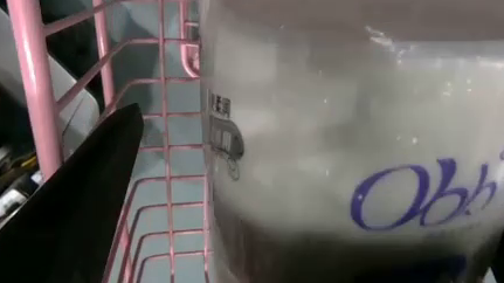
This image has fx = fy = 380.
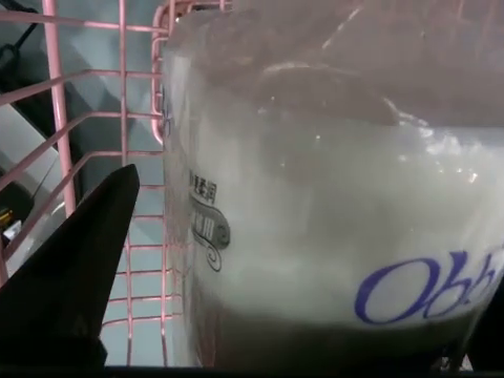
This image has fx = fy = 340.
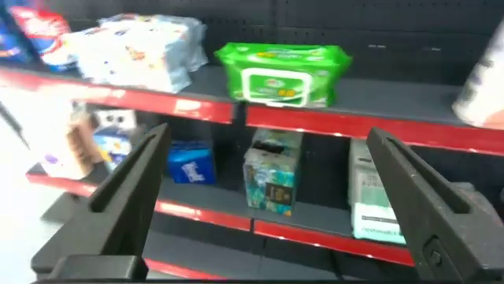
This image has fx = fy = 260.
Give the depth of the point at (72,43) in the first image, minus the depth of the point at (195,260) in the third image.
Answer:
-32.5 centimetres.
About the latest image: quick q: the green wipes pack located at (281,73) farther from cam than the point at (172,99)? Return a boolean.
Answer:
False
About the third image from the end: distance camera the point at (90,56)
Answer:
73.3 centimetres.
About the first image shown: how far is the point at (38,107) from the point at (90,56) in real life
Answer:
67.2 centimetres.
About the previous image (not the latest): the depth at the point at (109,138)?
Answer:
72.8 centimetres.
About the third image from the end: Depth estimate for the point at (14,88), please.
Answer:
59.5 centimetres.
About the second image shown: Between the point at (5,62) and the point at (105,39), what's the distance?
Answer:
18.6 centimetres.
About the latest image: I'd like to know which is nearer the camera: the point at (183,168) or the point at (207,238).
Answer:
The point at (183,168).
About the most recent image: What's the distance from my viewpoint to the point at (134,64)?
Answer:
51.0 centimetres.
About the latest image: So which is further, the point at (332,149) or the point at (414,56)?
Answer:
The point at (332,149).
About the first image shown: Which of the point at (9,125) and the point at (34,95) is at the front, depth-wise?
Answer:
The point at (34,95).
